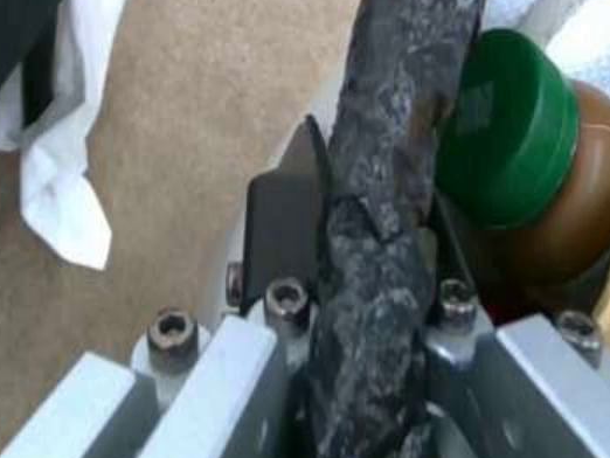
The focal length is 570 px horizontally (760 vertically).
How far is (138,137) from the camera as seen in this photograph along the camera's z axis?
0.506m

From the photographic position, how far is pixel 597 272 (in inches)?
6.52

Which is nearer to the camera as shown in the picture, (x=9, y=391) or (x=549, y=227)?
(x=549, y=227)

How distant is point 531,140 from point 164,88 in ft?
1.419

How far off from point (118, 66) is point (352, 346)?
19.10 inches

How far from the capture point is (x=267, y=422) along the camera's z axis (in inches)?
3.34

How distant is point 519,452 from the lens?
0.085 m

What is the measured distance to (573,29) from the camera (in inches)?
6.80

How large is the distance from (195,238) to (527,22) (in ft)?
1.196

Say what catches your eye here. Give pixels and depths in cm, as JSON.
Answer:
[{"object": "green-capped bottle", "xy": [517, 140], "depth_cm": 15.5}]

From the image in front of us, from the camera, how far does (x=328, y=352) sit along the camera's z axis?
0.087 metres

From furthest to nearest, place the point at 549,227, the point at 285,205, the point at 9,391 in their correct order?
the point at 9,391 > the point at 549,227 > the point at 285,205

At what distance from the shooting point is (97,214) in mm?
461

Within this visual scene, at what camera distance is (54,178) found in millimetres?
418

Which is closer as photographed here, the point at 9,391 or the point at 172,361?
the point at 172,361

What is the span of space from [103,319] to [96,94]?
0.137 metres

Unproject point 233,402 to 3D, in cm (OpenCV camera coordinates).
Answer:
(-1.0, 1.7, 7.7)

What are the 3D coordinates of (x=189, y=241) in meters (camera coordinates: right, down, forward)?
(-0.101, 0.008, 0.499)
